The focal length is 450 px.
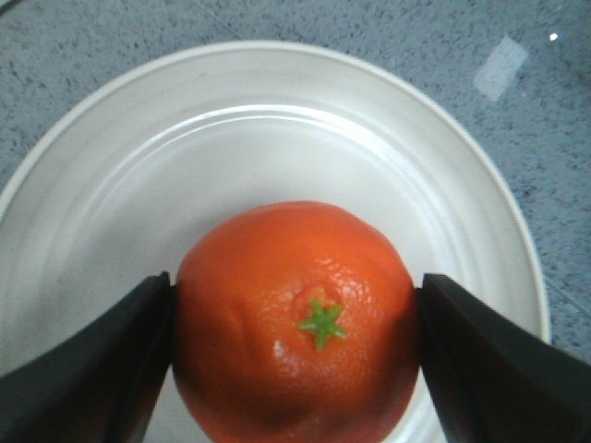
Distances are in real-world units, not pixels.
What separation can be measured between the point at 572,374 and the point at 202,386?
2.79 inches

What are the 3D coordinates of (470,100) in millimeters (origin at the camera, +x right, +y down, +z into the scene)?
(84, -49, 221)

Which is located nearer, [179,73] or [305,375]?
[305,375]

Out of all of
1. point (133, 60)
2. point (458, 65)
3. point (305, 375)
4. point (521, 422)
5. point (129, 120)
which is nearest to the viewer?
point (521, 422)

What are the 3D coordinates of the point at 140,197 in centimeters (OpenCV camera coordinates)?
(-6.0, -0.2, 17.5)

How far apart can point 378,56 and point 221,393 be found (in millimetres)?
171

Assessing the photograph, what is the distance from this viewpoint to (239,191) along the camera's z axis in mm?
185

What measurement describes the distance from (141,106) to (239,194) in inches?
1.95

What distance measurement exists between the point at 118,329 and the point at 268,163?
113mm

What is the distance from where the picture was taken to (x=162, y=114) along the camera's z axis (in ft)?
0.564

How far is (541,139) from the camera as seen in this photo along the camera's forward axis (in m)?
0.225

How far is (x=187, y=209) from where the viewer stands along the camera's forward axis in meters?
0.179

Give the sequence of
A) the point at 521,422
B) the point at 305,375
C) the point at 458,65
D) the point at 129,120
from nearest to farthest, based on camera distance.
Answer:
the point at 521,422 < the point at 305,375 < the point at 129,120 < the point at 458,65

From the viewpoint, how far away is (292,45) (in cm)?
17.6

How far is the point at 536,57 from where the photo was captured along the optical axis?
0.773ft

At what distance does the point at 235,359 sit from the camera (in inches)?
3.73

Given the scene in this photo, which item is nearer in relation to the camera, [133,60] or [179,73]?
[179,73]

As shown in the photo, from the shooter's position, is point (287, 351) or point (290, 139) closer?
point (287, 351)

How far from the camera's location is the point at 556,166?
223 millimetres

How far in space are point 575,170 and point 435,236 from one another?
0.089m

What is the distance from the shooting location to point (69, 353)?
0.250ft

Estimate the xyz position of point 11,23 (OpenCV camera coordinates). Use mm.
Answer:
(-115, -72, 184)

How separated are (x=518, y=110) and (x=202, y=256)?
7.27 inches
